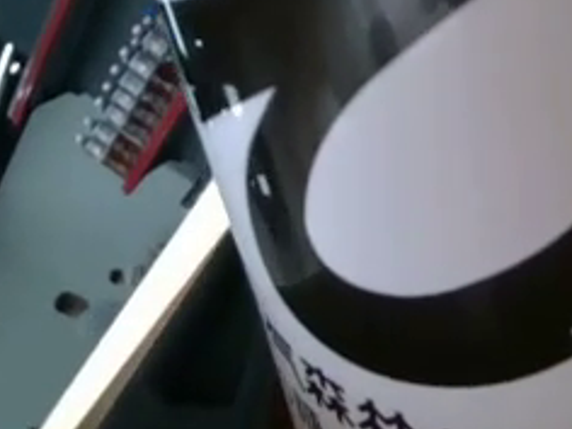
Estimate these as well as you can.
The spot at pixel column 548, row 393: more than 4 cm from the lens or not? yes
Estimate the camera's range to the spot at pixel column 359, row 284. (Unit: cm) Somewhere near 6.3 cm.
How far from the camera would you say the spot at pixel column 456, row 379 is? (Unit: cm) I'd estimate 6.4 cm.
